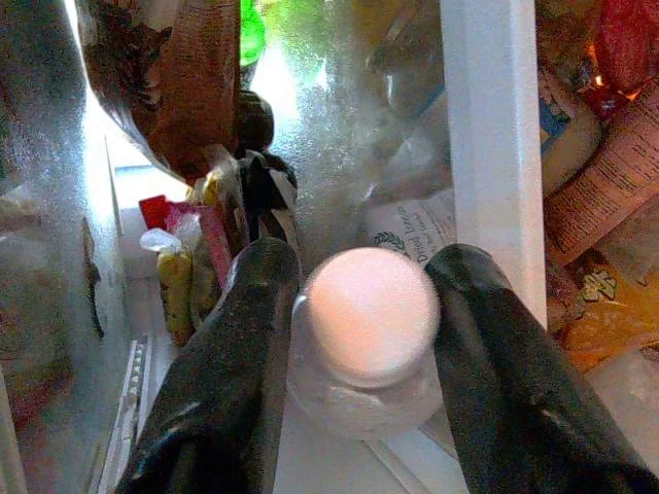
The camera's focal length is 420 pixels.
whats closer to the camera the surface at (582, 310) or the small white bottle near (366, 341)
small white bottle near (366, 341)
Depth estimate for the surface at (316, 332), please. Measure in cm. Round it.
9
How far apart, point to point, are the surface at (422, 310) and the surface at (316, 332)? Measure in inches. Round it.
1
